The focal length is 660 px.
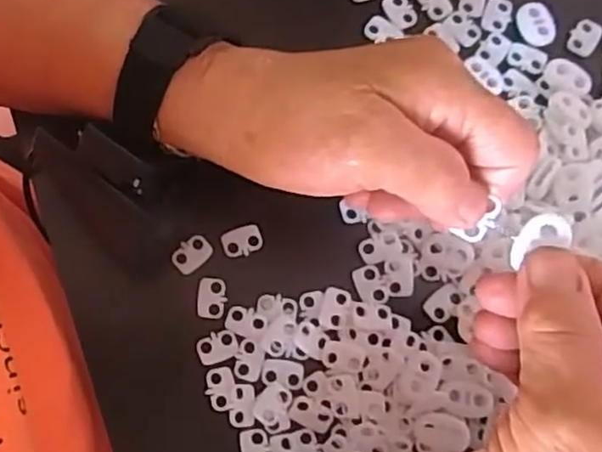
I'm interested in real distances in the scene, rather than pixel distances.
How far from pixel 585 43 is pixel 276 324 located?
21.0 cm

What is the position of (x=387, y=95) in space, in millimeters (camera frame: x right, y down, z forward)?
(26, -42, 223)

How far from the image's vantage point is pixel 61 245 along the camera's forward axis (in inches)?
13.49

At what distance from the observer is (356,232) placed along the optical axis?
0.325 m

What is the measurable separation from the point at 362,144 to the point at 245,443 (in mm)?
153

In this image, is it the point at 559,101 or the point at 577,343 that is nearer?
the point at 577,343

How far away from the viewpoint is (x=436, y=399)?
307 millimetres

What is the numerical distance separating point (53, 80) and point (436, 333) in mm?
205

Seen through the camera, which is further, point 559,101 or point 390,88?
point 559,101

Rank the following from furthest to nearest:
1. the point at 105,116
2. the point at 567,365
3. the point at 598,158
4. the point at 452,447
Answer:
the point at 598,158, the point at 452,447, the point at 105,116, the point at 567,365

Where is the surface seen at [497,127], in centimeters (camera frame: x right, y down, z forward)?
(6.2, -3.3, 23.6)

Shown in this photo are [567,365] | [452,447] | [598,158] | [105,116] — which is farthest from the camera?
[598,158]

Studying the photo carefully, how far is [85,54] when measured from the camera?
24.4 cm

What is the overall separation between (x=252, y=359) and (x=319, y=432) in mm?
43

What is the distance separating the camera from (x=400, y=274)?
32.2cm

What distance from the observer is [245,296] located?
30.9 centimetres

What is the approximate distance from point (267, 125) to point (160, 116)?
4.4 centimetres

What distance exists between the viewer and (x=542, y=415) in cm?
21.2

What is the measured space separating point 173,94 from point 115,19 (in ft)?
0.128

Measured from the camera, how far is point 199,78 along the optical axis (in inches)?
9.41

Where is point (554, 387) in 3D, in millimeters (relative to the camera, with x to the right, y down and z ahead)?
(71, 47, 214)

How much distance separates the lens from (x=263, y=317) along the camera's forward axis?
1.008 feet
